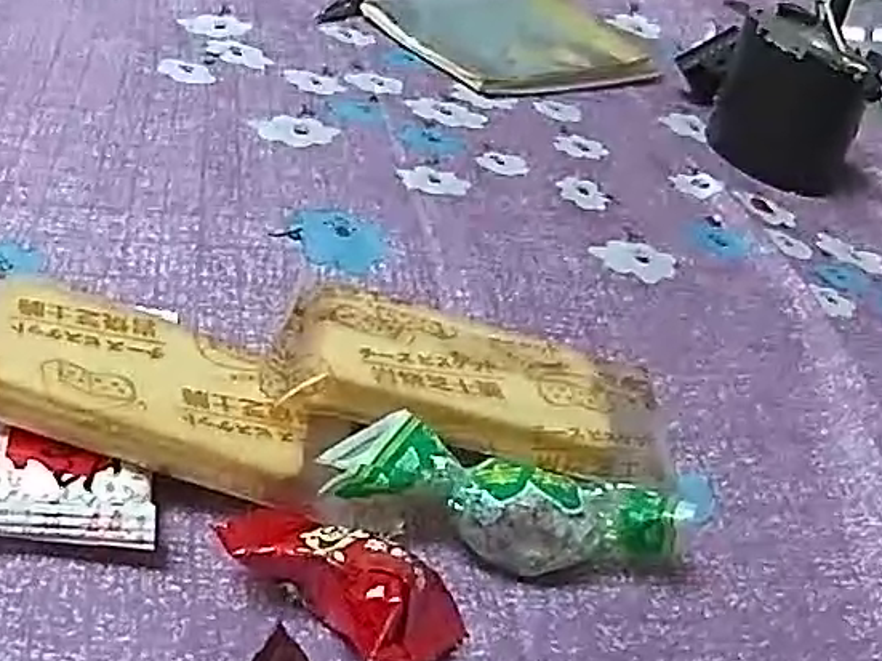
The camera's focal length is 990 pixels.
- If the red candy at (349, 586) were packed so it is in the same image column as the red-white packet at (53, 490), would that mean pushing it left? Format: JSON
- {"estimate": "yes"}
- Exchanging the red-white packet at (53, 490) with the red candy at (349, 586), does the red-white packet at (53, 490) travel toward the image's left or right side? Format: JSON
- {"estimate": "right"}
